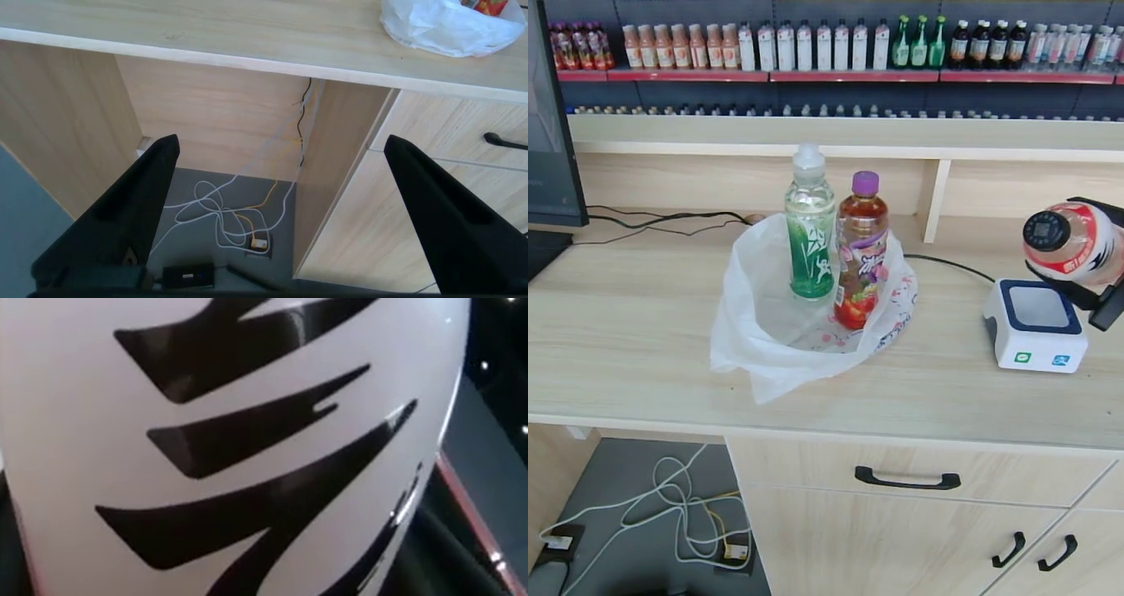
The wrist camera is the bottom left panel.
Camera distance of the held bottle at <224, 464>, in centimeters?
6.5

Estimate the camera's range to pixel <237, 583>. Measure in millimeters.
72

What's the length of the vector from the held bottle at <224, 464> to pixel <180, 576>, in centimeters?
1.7

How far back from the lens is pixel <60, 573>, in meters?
0.074

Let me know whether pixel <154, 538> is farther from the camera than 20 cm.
no

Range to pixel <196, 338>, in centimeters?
5.9

